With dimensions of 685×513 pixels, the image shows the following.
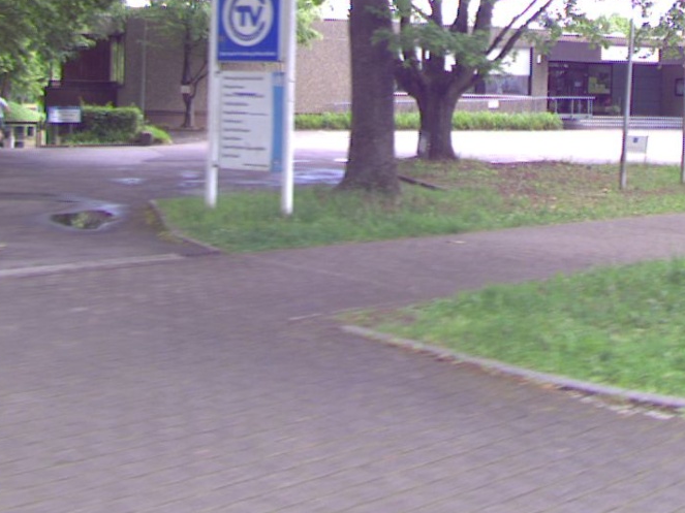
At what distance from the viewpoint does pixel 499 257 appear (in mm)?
9835

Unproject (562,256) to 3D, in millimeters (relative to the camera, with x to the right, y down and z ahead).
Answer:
(2163, 4, 9983)

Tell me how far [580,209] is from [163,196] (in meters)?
5.97

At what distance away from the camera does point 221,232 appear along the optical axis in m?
11.2

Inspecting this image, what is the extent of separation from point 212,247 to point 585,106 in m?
40.9

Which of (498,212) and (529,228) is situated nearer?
(529,228)

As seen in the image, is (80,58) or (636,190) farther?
(80,58)

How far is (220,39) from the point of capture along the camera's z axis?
42.4 ft

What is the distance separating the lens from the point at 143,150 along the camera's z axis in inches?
1109

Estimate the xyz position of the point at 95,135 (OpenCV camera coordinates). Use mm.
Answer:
(-7895, -3812, 33748)

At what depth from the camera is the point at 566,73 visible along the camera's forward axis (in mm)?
48249

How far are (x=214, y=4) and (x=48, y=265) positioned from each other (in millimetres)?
4749

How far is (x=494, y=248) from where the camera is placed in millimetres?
10493

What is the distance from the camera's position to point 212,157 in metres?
13.3

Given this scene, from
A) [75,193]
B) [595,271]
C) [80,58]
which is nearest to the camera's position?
[595,271]

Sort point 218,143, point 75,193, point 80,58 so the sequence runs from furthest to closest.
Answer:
point 80,58
point 75,193
point 218,143

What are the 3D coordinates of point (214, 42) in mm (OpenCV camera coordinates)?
(-1629, -2620, 13058)

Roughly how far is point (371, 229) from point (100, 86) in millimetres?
36148

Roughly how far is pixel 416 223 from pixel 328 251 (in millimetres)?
2061

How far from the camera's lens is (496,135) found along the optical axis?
3642cm

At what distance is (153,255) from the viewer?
10.1 metres

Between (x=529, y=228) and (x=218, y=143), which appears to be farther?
(x=218, y=143)

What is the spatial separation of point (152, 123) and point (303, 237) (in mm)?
30201
